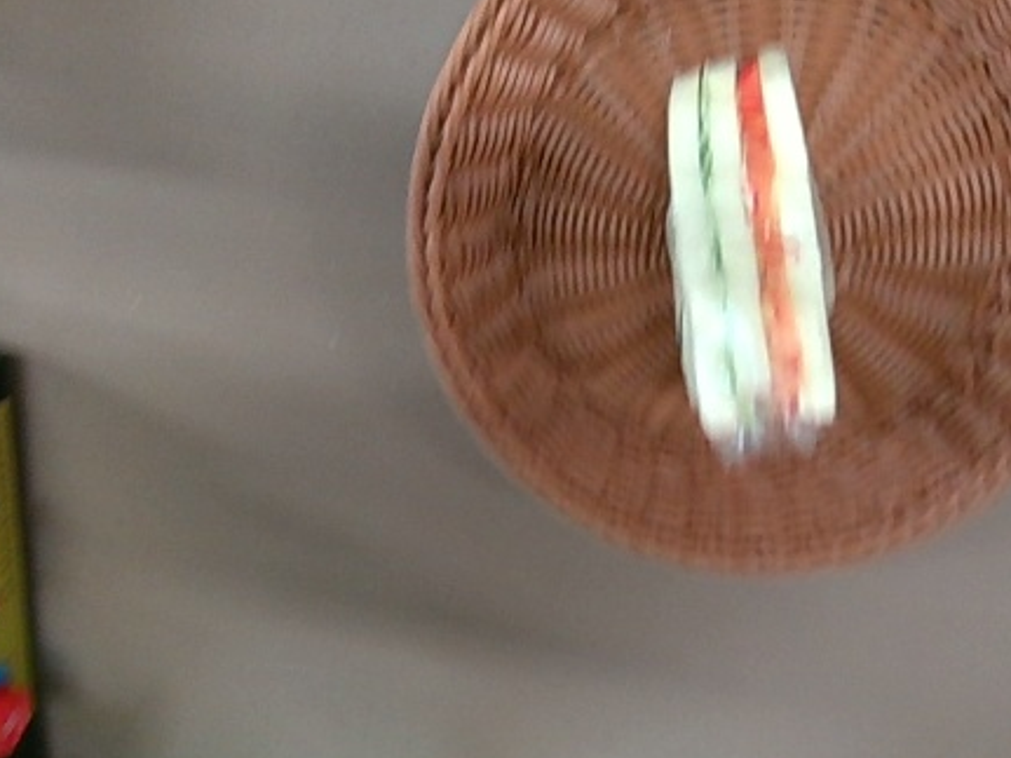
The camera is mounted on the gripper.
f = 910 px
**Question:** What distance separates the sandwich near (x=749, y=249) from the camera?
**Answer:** Roughly 32.7cm.

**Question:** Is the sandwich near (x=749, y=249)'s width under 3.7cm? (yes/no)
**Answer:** no

